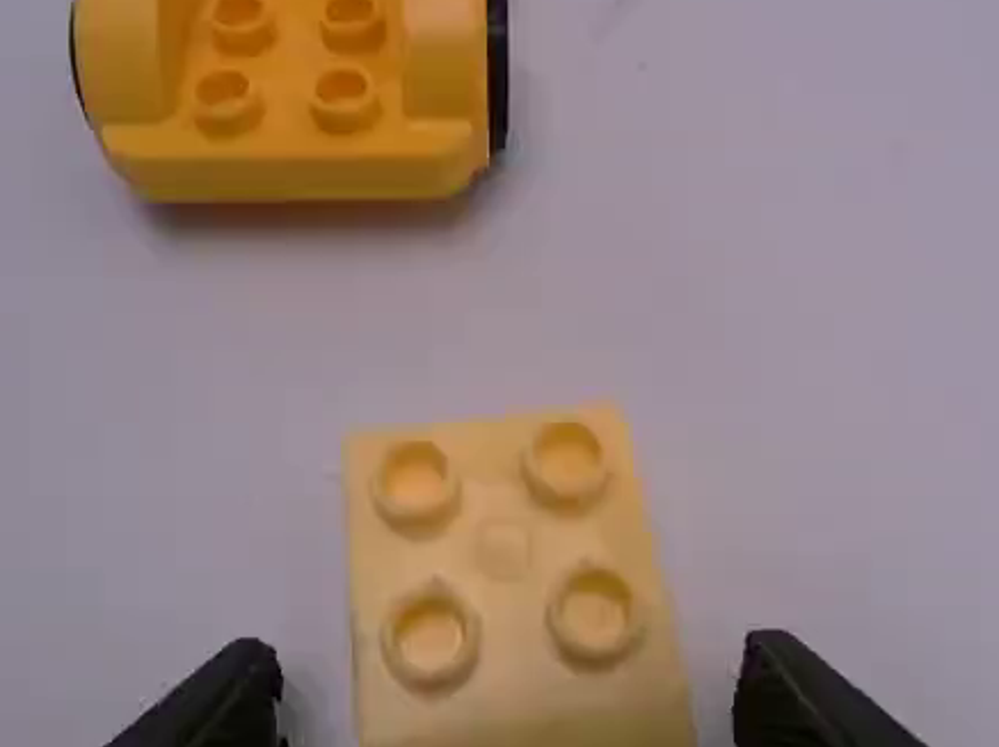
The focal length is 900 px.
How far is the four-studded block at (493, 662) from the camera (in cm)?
8.8
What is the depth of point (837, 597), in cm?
11.1
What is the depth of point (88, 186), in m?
0.143
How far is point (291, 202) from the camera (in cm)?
14.1
